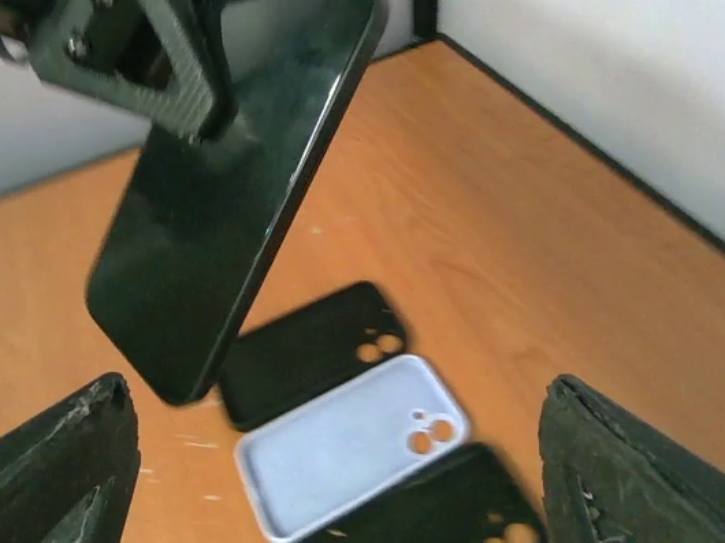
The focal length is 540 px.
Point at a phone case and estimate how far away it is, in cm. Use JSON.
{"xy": [322, 460], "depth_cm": 36.5}
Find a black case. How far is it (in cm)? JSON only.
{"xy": [464, 498], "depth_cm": 34.0}
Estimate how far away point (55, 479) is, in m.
0.07
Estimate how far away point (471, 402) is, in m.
0.39
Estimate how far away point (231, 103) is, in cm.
16.8
